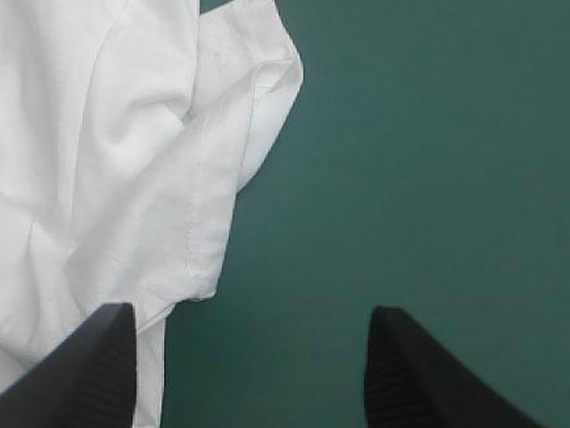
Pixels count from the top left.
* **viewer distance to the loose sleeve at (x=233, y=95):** 29.5 cm
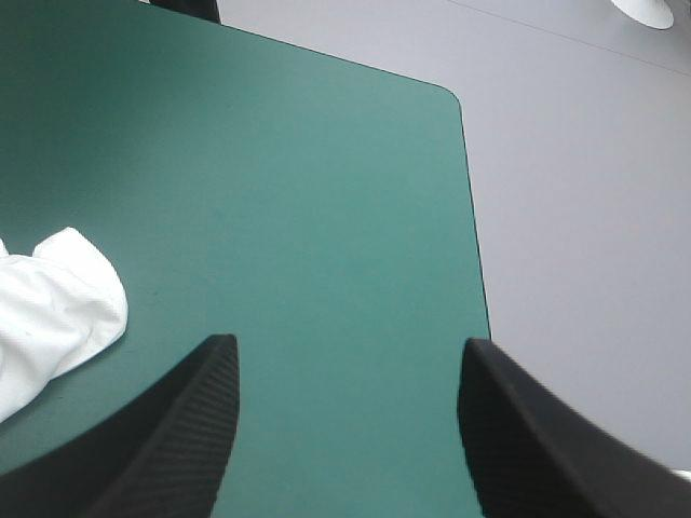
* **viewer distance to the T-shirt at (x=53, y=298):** 42.7 cm
